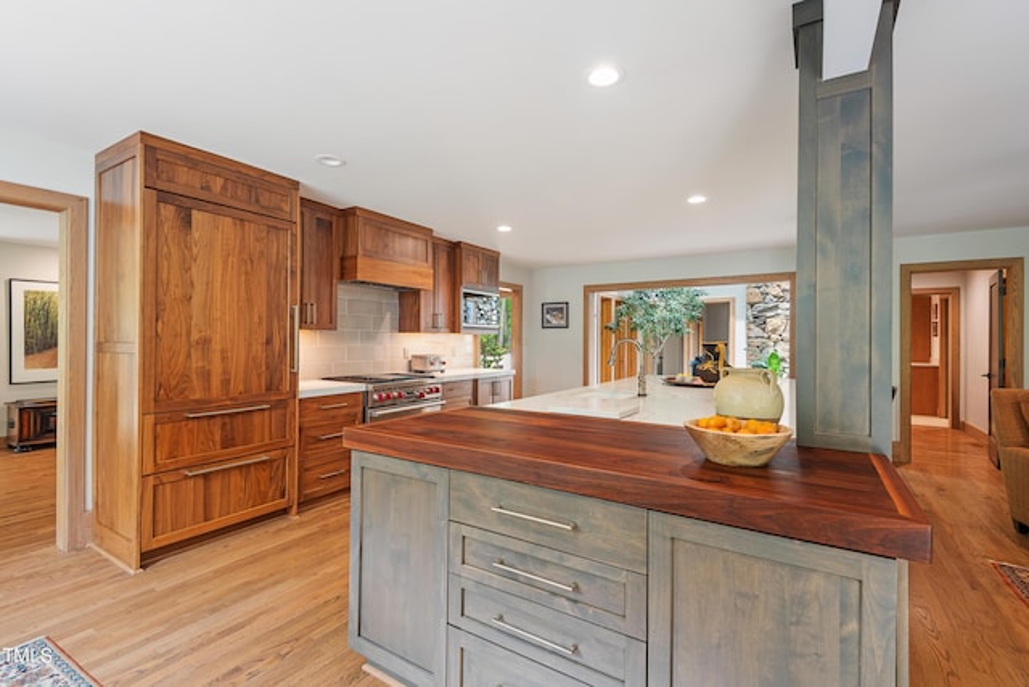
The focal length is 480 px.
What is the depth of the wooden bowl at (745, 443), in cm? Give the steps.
Endpoints: (684, 427), (791, 435)
Actual size ≈ 27.4 cm
Size in the image = √((791 - 684)² + (435 - 427)²) = 107 px
Depth = focal length × actual size / size in the image = 480 × 27.4 / 107 = 122.9 cm
